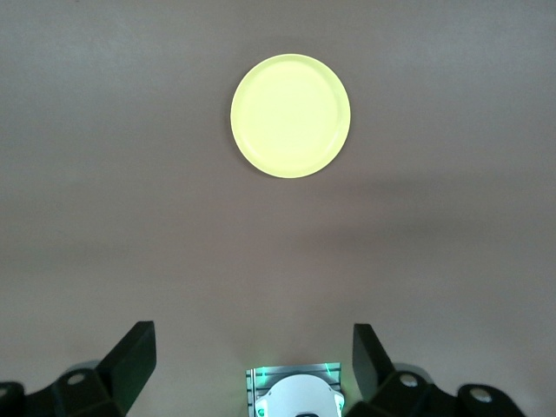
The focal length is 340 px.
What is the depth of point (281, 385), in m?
0.661
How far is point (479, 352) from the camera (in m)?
0.672
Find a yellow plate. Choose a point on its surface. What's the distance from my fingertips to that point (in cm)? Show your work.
Where the fingertips would meet: at (258, 332), depth ≈ 16.4 cm
Yellow plate: at (290, 116), depth ≈ 52.7 cm
Forward = object depth - fingertip depth = 52.7 - 16.4 = 36.3 cm
Right of the fingertips ≈ 2.7 cm
Down from the fingertips ≈ -20.5 cm
Distance = √(forward² + right² + down²) = √(36.3² + 2.7² + (-20.5)²) = 41.8 cm
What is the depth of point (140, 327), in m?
0.142
